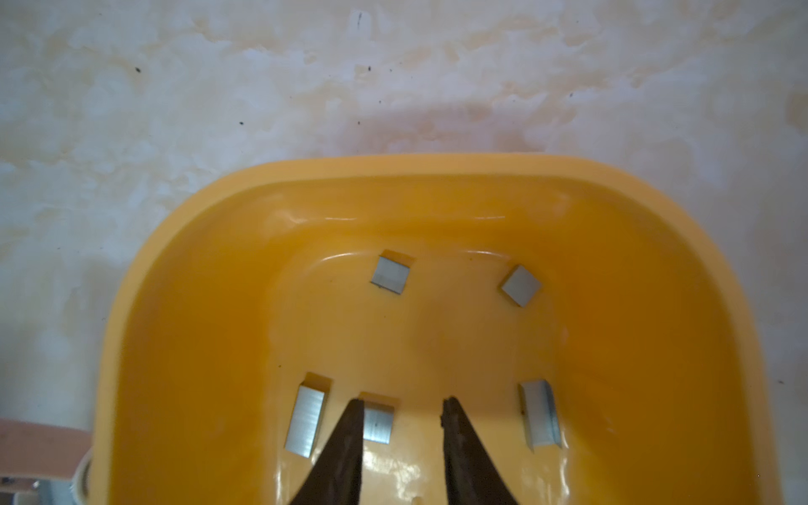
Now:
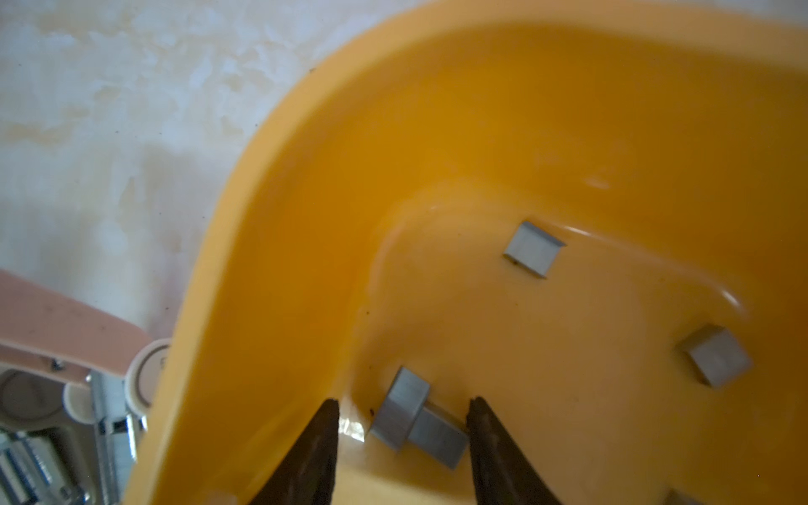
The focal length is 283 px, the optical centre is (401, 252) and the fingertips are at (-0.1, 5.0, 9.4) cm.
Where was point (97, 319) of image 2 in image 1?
[45, 434]
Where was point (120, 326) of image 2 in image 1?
[66, 434]
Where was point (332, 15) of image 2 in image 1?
[250, 147]
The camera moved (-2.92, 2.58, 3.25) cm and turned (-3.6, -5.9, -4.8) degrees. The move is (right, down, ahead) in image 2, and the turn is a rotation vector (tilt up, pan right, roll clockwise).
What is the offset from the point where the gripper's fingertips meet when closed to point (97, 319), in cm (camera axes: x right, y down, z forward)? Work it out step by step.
Match in image 1: (45, 434)
Lens distortion: small, but non-square pixels can throw off triangulation
Depth by eye ≈ 9.1 cm
Right of the camera ≈ -9.8 cm
Down from the camera ≈ 2.0 cm
From the fingertips = (right, down, depth) − fingertips = (-9.8, 2.0, 9.1) − (-0.1, 5.0, 9.4) = (-9.7, -3.0, -0.3) cm
Between the fingers? no
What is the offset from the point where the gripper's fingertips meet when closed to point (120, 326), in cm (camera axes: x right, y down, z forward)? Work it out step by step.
Match in image 1: (66, 434)
Lens distortion: small, but non-square pixels can throw off triangulation
Depth by eye ≈ 9.6 cm
Right of the camera ≈ -9.6 cm
Down from the camera ≈ 2.3 cm
From the fingertips = (right, down, depth) − fingertips = (-9.6, 2.3, 9.6) − (-0.1, 5.0, 9.4) = (-9.5, -2.7, 0.2) cm
Between the fingers? no
